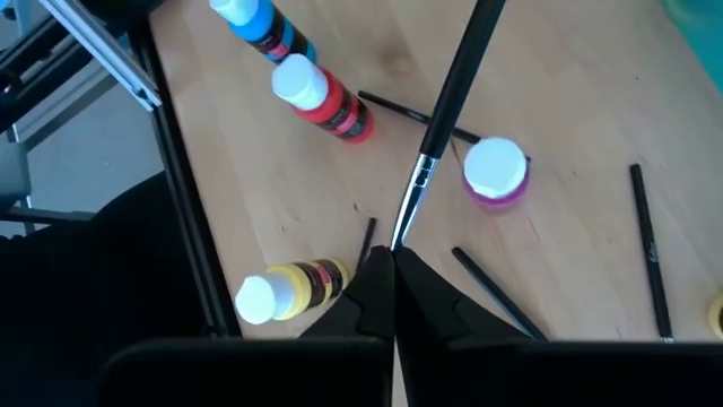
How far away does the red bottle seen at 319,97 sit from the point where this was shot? 21.9 cm
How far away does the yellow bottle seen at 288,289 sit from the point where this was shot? 21.5 cm
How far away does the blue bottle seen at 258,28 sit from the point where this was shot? 25.5 cm
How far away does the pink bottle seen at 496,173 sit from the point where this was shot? 16.5 cm
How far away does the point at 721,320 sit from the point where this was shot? 20.3 cm
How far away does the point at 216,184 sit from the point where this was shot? 34.8 cm
